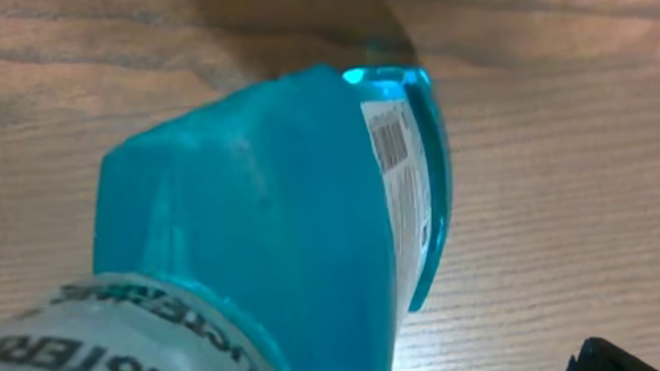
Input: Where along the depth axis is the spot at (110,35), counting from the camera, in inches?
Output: 6.8 in
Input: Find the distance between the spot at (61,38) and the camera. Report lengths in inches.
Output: 6.8 in
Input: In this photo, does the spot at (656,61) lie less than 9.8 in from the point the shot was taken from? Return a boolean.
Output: True
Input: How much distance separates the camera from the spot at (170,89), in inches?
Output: 7.0 in
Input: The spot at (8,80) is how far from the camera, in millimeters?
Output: 173 mm
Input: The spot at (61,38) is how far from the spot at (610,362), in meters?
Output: 0.180 m
